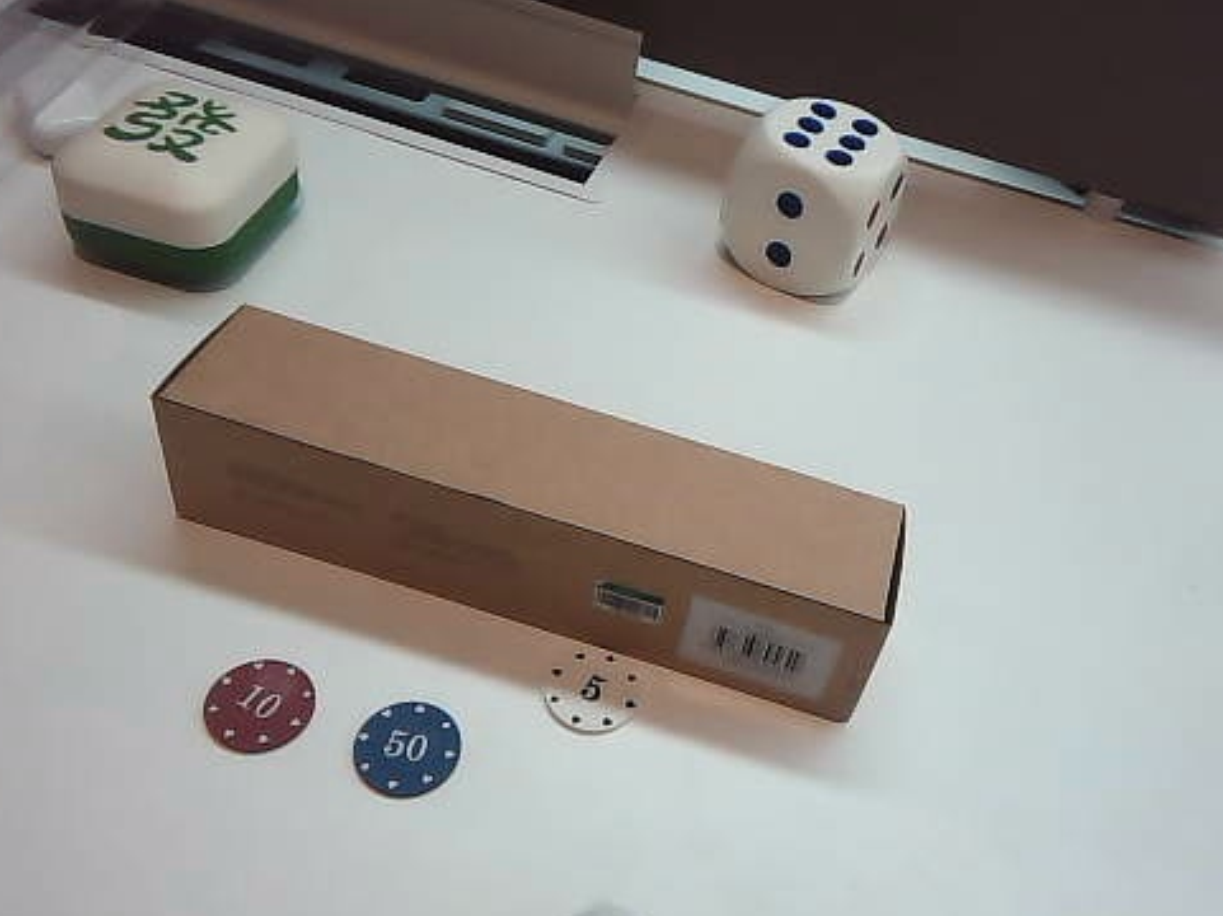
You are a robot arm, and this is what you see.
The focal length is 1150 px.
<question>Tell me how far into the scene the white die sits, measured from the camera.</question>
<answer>Around 618 mm</answer>
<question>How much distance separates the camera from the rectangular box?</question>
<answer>Around 434 mm</answer>
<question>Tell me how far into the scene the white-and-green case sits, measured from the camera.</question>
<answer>Around 543 mm</answer>
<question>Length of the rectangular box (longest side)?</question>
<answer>Around 290 mm</answer>
